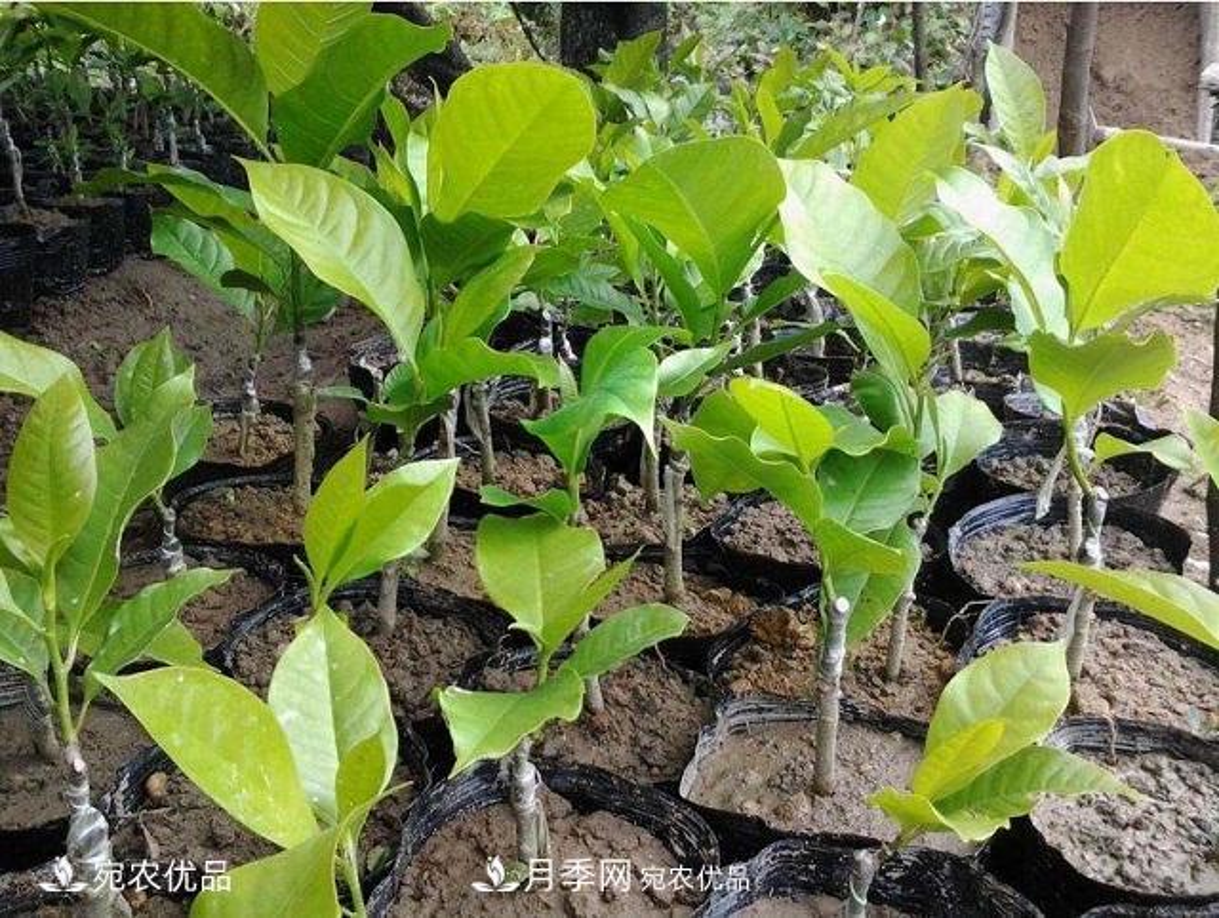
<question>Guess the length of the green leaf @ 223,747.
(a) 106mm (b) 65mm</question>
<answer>(a)</answer>
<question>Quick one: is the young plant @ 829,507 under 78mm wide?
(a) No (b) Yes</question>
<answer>(a)</answer>
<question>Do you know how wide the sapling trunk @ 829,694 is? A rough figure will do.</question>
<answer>13mm</answer>
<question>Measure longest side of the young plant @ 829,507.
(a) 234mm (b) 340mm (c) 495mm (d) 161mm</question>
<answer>(a)</answer>
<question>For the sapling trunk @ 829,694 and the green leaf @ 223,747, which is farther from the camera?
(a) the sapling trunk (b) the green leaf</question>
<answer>(a)</answer>
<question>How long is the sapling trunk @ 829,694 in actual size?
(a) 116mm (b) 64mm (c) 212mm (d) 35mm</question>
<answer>(a)</answer>
